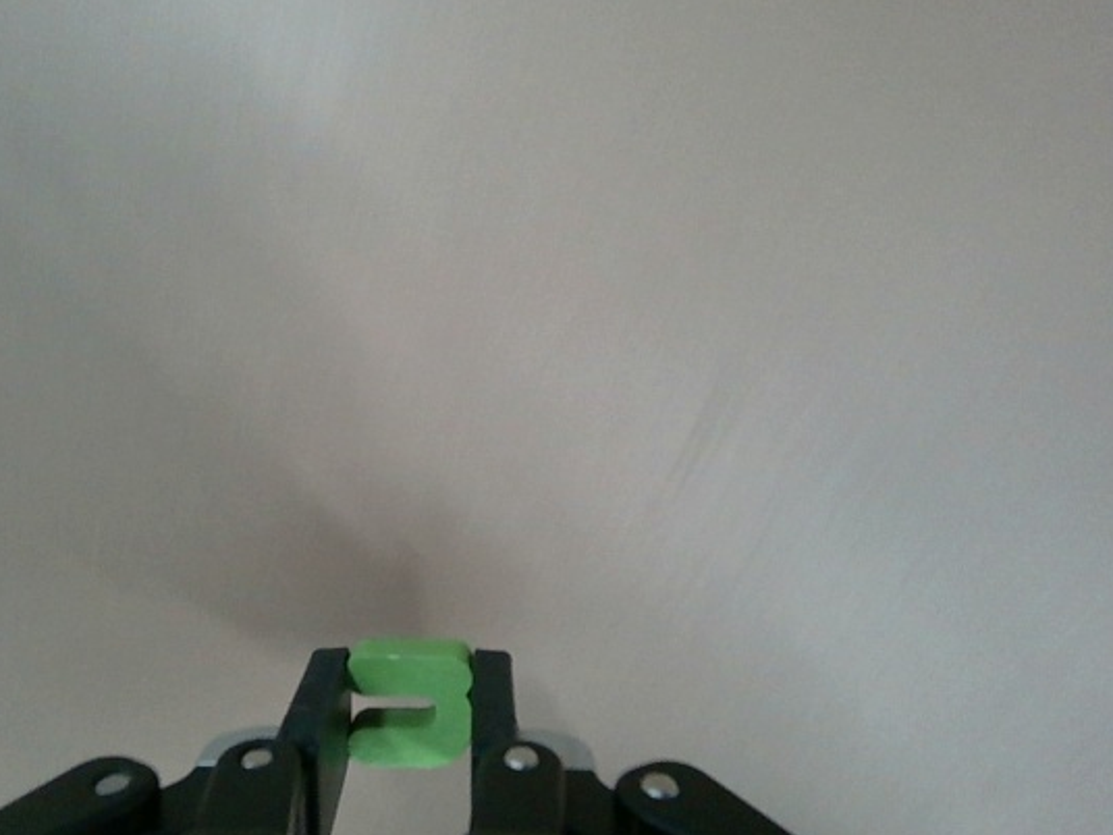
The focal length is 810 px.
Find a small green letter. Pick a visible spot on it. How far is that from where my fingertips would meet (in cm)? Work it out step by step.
Where the fingertips would meet: pixel (408, 728), depth ≈ 16.4 cm
Small green letter: pixel (414, 669), depth ≈ 15.2 cm
Ahead = object depth - fingertip depth = 15.2 - 16.4 = -1.2 cm
Right of the fingertips ≈ 0.2 cm
Down from the fingertips ≈ -1.6 cm
Straight-line distance = √(ahead² + right² + down²) = √((-1.2)² + 0.2² + (-1.6)²) = 2.0 cm
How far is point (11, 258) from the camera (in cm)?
17.7
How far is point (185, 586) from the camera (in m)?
0.183
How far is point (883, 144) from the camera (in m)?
0.175
